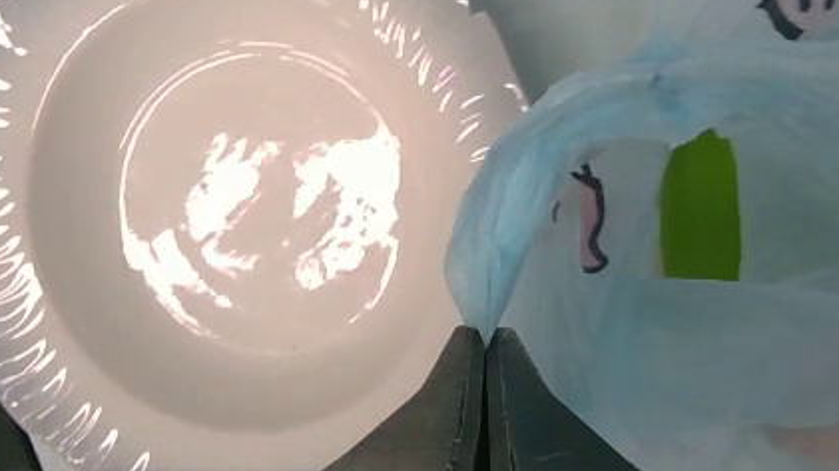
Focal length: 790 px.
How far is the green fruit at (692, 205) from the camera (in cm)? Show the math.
Actual size ≈ 2.6 cm
Opposite edges: (658, 205), (738, 205)
Size in pixels = 738 - 658 = 80 px
Distance = focal length * actual size / size in pixels = 790 * 2.6 / 80 = 25.7 cm
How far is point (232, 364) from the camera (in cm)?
28.4
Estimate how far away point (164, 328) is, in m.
0.286
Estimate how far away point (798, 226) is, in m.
0.254
